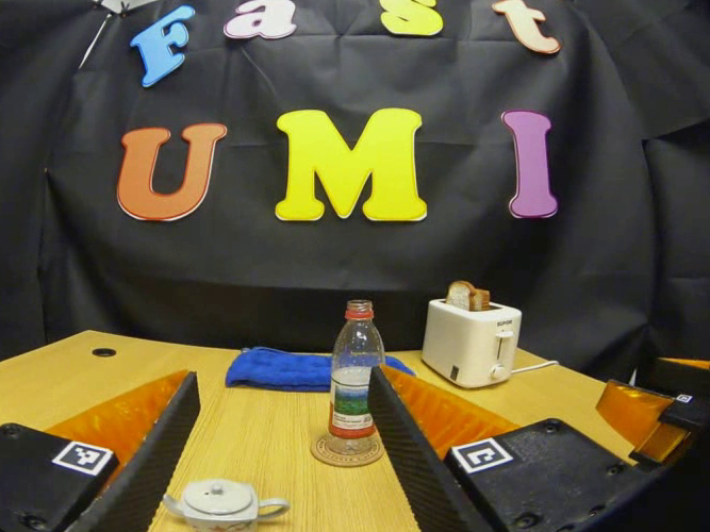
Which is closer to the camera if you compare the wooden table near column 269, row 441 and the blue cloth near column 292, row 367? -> The wooden table.
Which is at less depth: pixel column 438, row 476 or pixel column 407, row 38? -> Pixel column 438, row 476.
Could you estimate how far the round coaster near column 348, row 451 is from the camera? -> 34.1 centimeters.
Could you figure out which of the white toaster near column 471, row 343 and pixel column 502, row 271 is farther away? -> Pixel column 502, row 271.
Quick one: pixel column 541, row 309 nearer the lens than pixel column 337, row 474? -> No.
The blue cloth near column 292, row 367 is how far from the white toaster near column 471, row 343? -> 31.2 centimeters.
